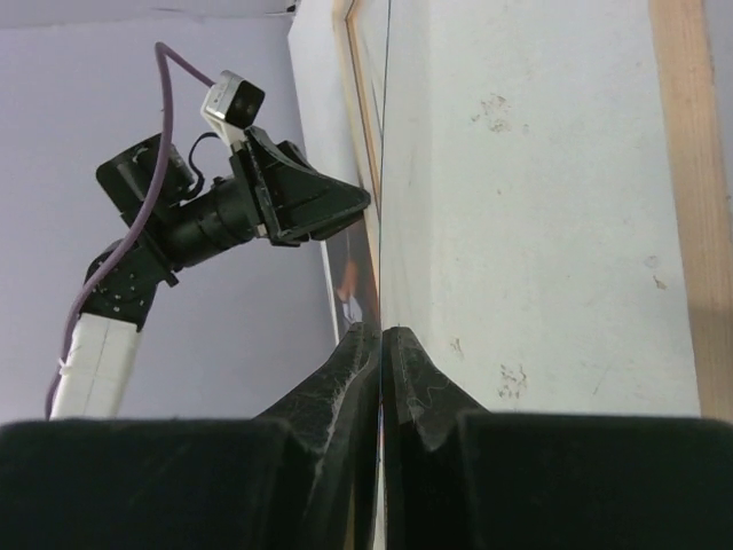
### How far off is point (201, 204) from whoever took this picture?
46.0 cm

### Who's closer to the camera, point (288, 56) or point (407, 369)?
point (407, 369)

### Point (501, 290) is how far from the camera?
26.3 cm

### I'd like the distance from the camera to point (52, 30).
71.1 cm

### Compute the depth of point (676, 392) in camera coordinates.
15.9 cm

